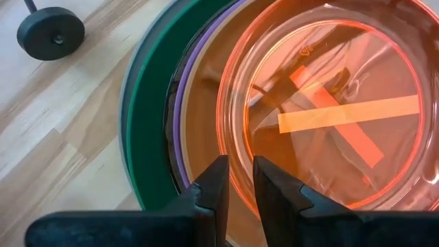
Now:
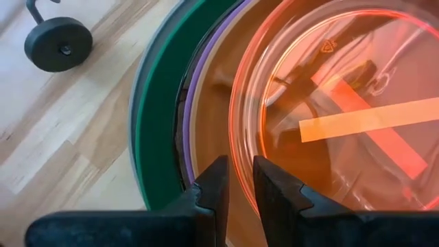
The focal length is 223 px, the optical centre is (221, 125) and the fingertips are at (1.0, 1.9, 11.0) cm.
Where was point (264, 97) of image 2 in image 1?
[247, 95]
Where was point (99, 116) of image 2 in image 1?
[88, 106]
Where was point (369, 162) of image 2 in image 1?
[336, 152]
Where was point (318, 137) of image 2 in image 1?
[293, 129]
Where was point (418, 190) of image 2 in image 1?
[374, 178]
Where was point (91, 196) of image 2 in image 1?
[77, 185]
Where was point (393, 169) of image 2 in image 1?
[355, 158]
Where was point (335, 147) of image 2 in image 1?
[307, 139]
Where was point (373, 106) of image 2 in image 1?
[342, 104]
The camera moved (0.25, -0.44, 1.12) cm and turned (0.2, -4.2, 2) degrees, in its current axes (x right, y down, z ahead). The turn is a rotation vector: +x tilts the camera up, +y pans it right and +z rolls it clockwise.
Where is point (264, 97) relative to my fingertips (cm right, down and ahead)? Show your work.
Match in image 1: (247, 95)
Lens distortion: small
Without the rotation = (247, 95) rotated by (-0.2, 4.2, -2) degrees = (263, 94)
Disparity in y = 94 - 97 = -3 px, too small to triangulate
Depth ~ 12.0 cm
Right of the camera = (x - centre x) * depth / focal length = (264 - 221) * 12.0 / 223 = 2.3 cm
Down from the camera = (y - centre y) * depth / focal length = (97 - 125) * 12.0 / 223 = -1.5 cm
Offset = (right, down, depth) - fingertips = (2.3, -1.5, 12.0) - (1.0, 1.9, 11.0) = (1.3, -3.4, 1.0) cm
Would the fingertips close on that exact spot? no
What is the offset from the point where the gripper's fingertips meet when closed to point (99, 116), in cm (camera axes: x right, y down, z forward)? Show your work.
Match in image 1: (88, 106)
Lens distortion: small
Without the rotation = (88, 106) rotated by (-0.2, 4.2, -2) degrees = (109, 112)
Disparity in x = 109 - 99 = 10 px
Pixels from centre = 109 - 221 = -112 px
Depth = (focal length * move right - pixels from centre * move ahead) / disparity = (223 * 0.25 - (-112) * 1.12) / 10 = (55.75 - (-125.44)) / 10 = 181.19 / 10 = 18.1 cm
Right of the camera = (x - centre x) * depth / focal length = (99 - 221) * 18.1 / 223 = -9.9 cm
Down from the camera = (y - centre y) * depth / focal length = (116 - 125) * 18.1 / 223 = -0.7 cm
Offset = (right, down, depth) - fingertips = (-9.9, -0.7, 18.1) - (1.0, 1.9, 11.0) = (-10.9, -2.6, 7.1) cm
Would the fingertips close on that exact spot? no
